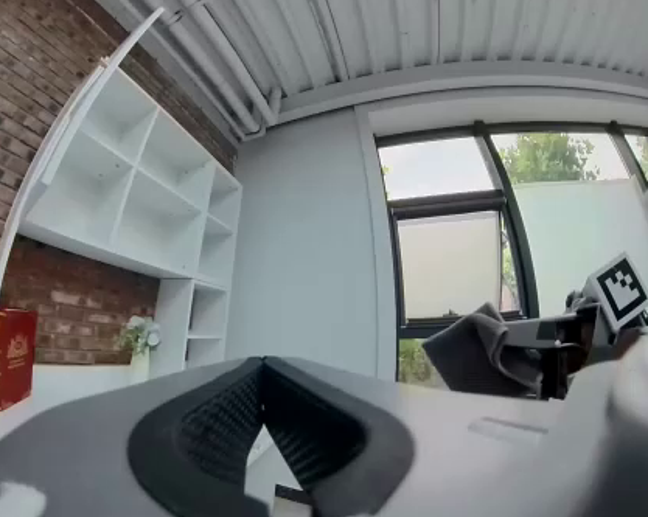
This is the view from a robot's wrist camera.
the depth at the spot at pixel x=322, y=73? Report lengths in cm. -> 165.1 centimeters
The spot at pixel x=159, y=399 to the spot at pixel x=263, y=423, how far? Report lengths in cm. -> 6.2 centimeters
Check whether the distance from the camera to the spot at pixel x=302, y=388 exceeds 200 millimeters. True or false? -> False
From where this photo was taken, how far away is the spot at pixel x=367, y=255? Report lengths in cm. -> 142.8 centimeters
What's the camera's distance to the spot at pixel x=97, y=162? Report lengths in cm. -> 53.9 centimeters
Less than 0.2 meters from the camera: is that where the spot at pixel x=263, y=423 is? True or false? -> True
